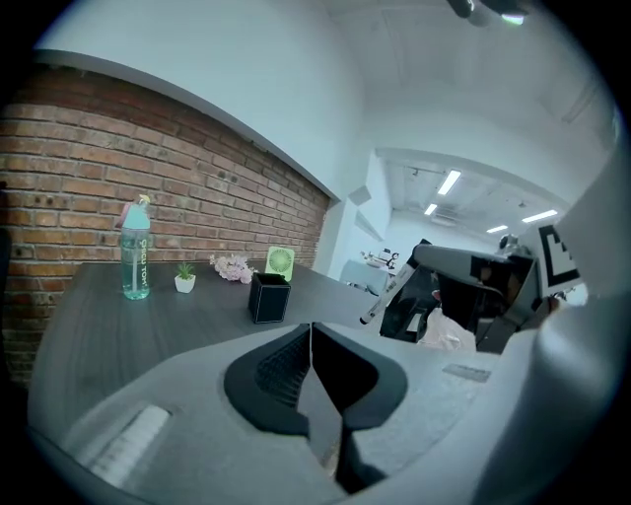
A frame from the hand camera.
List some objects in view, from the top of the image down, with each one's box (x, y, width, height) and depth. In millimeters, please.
- pink flower bouquet: [210, 254, 46, 30], 563 mm
- small potted plant: [175, 261, 20, 32], 371 mm
- black pen holder: [248, 273, 43, 51], 373 mm

